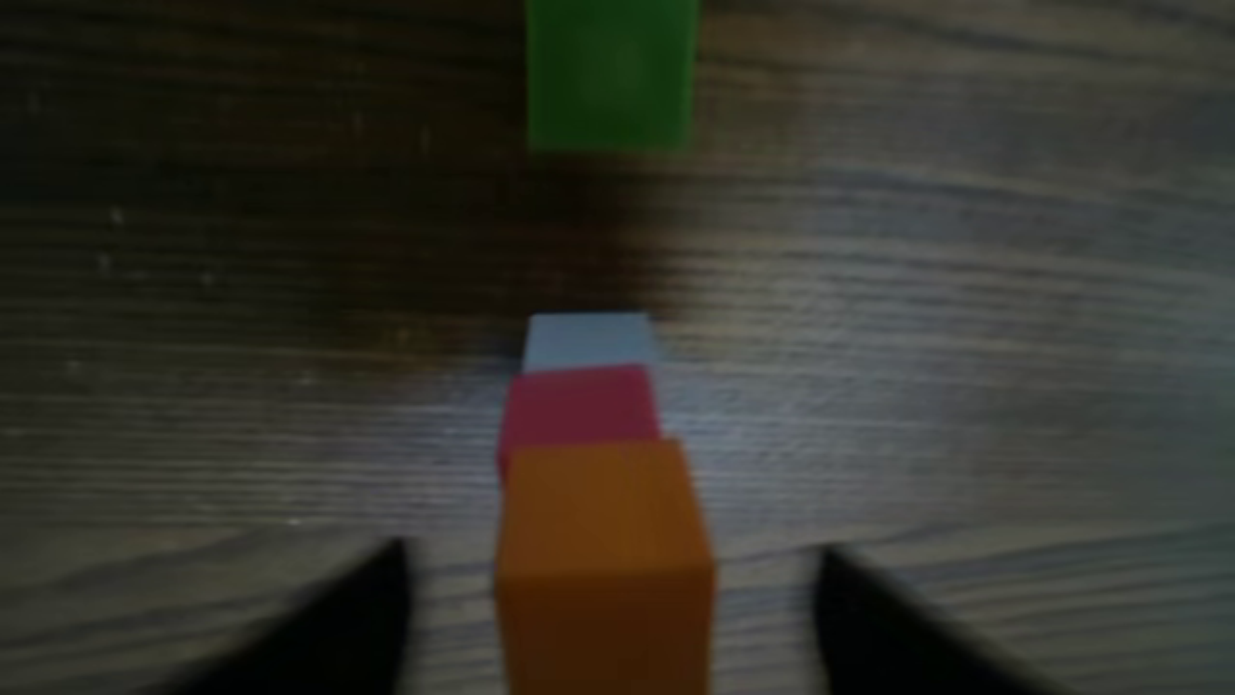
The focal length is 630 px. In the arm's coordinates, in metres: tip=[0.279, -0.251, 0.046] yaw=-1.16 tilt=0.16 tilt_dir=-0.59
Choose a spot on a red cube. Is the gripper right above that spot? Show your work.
Red cube: pixel (577, 410)
Going straight down, the gripper lands at: (605, 580)
Offset right in the picture: about -0.003 m
Offset up in the picture: about 0.022 m
Picture right, in the arm's axes = (cos(yaw), sin(yaw)) = (cos(-1.16), sin(-1.16)) = (0.399, -0.917)
Picture up, in the arm's axes = (-sin(yaw), cos(yaw)) = (0.917, 0.399)
Move = offset right * picture right + offset up * picture up = -0.003 * (0.399, -0.917) + 0.022 * (0.917, 0.399) = (0.019, 0.012) m
New position = tip + move = (0.279, -0.251) + (0.019, 0.012) = (0.298, -0.239) m
Length of the move = sqrt(0.019^2 + 0.012^2) = 0.022 m
Lined up (within 0.02 m)? 0.022 >= 0.02, so no
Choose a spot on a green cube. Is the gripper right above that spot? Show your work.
Green cube: pixel (610, 74)
Going straight down, the gripper lands at: (605, 580)
Offset right in the picture: about 0.003 m
Offset up in the picture: about 0.073 m
Picture right, in the arm's axes = (cos(yaw), sin(yaw)) = (cos(-1.16), sin(-1.16)) = (0.399, -0.917)
Picture up, in the arm's axes = (-sin(yaw), cos(yaw)) = (0.917, 0.399)
Move = offset right * picture right + offset up * picture up = 0.003 * (0.399, -0.917) + 0.073 * (0.917, 0.399) = (0.068, 0.026) m
New position = tip + move = (0.279, -0.251) + (0.068, 0.026) = (0.347, -0.225) m
Length of the move = sqrt(0.068^2 + 0.026^2) = 0.073 m
Lined up (within 0.02 m)? 0.073 >= 0.02, so no
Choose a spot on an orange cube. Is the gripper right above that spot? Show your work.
Orange cube: pixel (599, 522)
Going straight down, the gripper lands at: (605, 580)
Offset right in the picture: about -0.001 m
Offset up in the picture: about 0.020 m
Picture right, in the arm's axes = (cos(yaw), sin(yaw)) = (cos(-1.16), sin(-1.16)) = (0.399, -0.917)
Picture up, in the arm's axes = (-sin(yaw), cos(yaw)) = (0.917, 0.399)
Move = offset right * picture right + offset up * picture up = -0.001 * (0.399, -0.917) + 0.020 * (0.917, 0.399) = (0.018, 0.009) m
New position = tip + move = (0.279, -0.251) + (0.018, 0.009) = (0.297, -0.242) m
Length of the move = sqrt(0.018^2 + 0.009^2) = 0.02012 m
Lined up (within 0.02 m)? 0.02012 >= 0.02, so no
